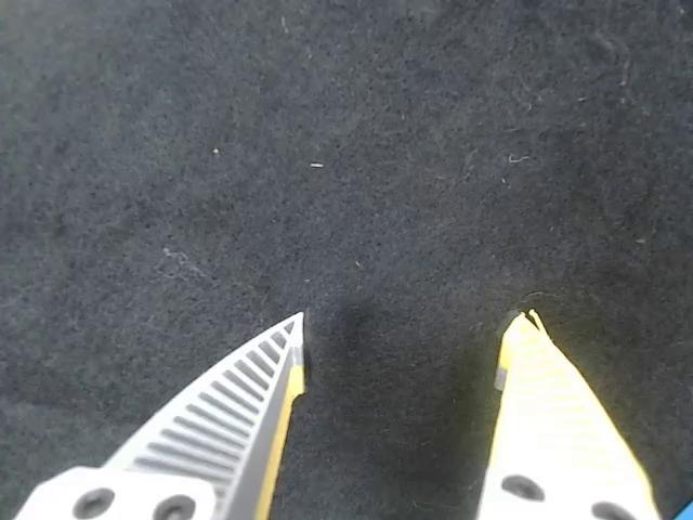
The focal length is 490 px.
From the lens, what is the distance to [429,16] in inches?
5.30

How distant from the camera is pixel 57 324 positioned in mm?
142

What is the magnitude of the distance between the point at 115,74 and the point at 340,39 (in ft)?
0.203

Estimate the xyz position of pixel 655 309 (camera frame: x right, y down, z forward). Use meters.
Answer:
(0.095, 0.016, 0.146)

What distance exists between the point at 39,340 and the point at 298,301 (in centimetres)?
7.5

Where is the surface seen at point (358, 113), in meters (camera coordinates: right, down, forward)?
(0.007, -0.039, 0.137)

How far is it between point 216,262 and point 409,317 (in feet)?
0.192

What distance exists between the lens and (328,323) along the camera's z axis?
0.144 meters

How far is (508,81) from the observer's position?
0.450 ft

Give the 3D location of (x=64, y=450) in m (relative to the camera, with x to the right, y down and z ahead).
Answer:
(-0.080, 0.058, 0.147)

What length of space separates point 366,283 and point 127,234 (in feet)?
0.227

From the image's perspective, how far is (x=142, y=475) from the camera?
2.93 inches

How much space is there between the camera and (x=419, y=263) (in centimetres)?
14.2

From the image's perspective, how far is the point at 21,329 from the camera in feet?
0.466

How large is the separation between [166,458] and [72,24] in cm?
11.6

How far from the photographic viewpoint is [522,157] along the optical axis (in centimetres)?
14.0

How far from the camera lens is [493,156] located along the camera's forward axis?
139 millimetres

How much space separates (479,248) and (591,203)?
0.113 feet
